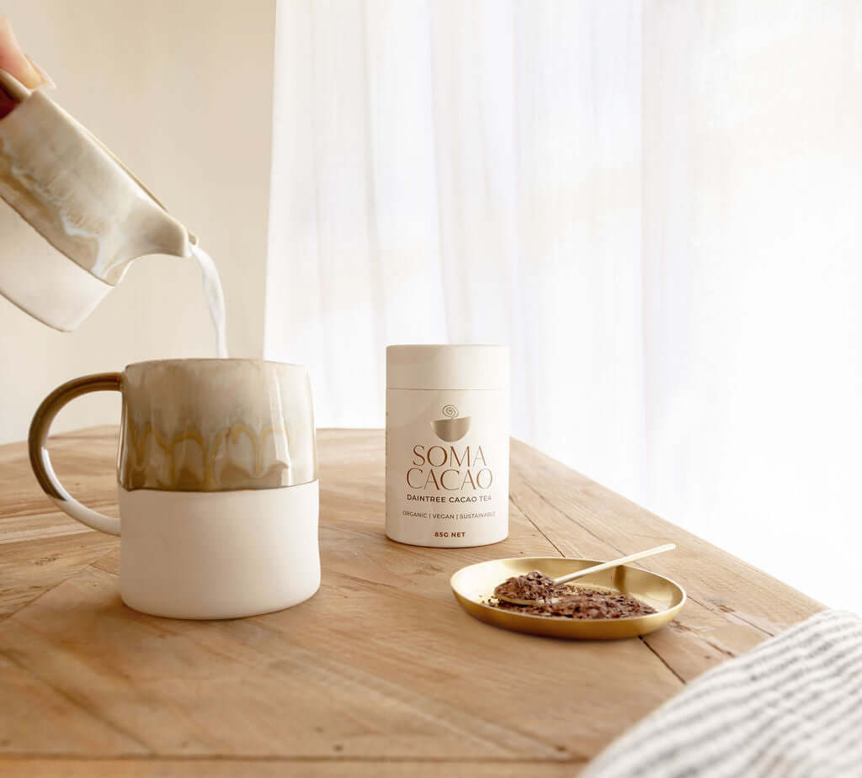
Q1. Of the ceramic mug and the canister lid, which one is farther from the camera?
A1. the canister lid

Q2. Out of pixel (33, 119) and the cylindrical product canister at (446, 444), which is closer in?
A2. pixel (33, 119)

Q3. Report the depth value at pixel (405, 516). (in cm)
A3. 62.7 cm

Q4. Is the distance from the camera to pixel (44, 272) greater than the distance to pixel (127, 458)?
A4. yes

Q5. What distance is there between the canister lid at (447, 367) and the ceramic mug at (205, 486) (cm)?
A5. 18.2 cm

